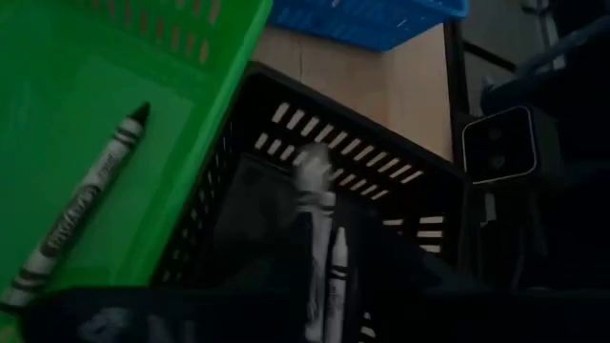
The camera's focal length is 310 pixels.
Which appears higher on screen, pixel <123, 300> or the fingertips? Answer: In the image, the fingertips appear higher than pixel <123, 300>.
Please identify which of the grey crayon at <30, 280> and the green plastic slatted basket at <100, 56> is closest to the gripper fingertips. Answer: That's the grey crayon.
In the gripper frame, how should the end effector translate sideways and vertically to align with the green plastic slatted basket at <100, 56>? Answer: It's 104 mm to the left and 58 mm up.
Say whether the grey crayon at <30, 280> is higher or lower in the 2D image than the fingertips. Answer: In the 2D image, the grey crayon at <30, 280> appears lower than the fingertips.
